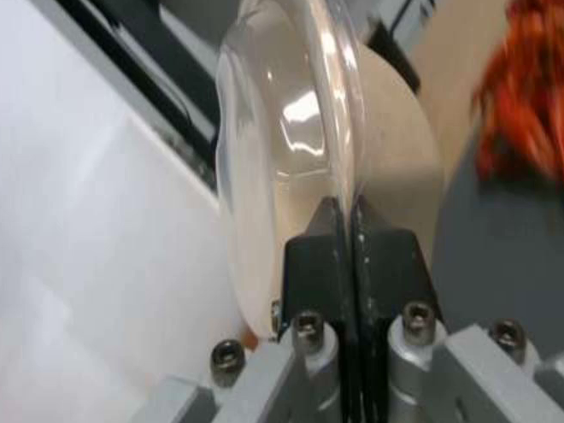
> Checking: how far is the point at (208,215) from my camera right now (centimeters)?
47.6cm
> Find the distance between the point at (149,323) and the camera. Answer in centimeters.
48.0cm
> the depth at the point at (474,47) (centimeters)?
29.2cm
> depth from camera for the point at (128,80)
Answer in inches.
17.8in
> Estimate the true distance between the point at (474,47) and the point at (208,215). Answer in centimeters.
30.4cm
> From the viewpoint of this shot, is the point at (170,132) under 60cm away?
yep
